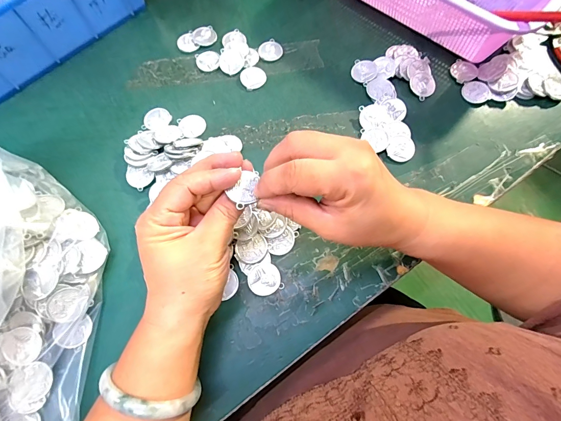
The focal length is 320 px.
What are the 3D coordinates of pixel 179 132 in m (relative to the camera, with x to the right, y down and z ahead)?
(-0.110, -0.085, 0.344)

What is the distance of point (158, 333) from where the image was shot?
206mm

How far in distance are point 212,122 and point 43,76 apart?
0.722ft

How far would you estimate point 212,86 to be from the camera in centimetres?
37.1

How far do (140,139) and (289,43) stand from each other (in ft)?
0.700

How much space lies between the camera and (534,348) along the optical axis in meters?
0.182

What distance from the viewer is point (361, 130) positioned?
13.49 inches

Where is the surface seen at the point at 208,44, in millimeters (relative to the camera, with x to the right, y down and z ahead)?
(-90, -205, 391)

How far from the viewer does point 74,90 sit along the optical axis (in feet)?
1.219

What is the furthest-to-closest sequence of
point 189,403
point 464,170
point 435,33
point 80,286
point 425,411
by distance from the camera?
point 435,33, point 464,170, point 80,286, point 189,403, point 425,411

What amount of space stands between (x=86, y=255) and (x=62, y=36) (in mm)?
269

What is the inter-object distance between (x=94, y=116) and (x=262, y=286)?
0.273 metres

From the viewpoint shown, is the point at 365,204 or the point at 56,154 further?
the point at 56,154

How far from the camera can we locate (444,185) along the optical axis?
32.3 centimetres

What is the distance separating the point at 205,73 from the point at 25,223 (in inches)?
9.52

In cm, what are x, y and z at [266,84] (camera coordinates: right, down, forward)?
(-1.6, -14.7, 36.8)

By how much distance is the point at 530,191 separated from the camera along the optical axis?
107.9 cm

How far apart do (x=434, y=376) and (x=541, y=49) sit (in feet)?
1.308

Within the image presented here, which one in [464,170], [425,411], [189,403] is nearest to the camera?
[425,411]

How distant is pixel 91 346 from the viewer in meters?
0.270

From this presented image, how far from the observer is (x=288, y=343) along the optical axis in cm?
27.3

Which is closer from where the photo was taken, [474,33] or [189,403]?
[189,403]

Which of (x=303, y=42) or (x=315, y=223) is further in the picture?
(x=303, y=42)
